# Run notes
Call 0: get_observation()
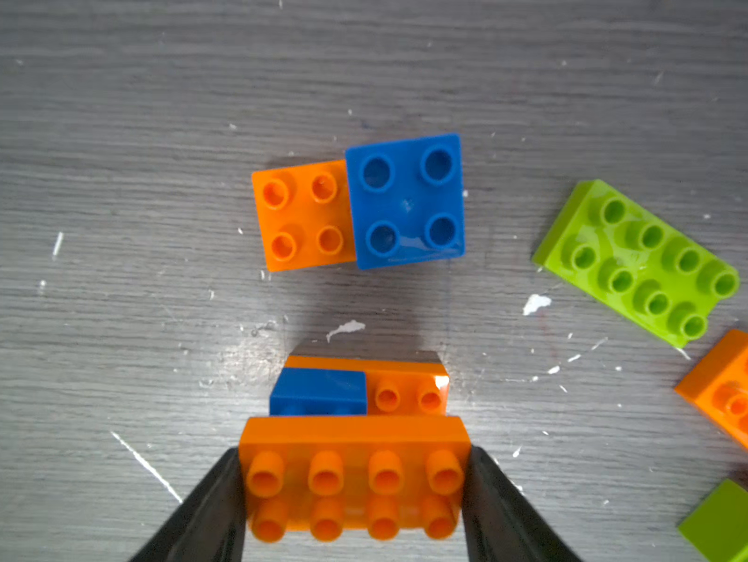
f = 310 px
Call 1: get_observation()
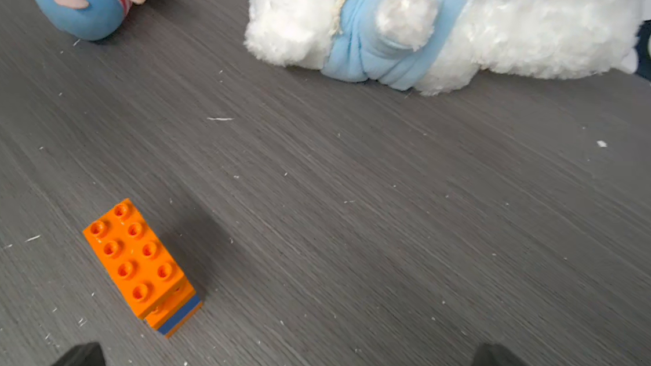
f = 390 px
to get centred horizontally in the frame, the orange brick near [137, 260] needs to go right.
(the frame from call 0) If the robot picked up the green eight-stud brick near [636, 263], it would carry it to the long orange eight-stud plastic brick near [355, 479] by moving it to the left in the frame.
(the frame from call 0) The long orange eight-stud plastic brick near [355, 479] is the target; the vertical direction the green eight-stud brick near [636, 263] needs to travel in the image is down.
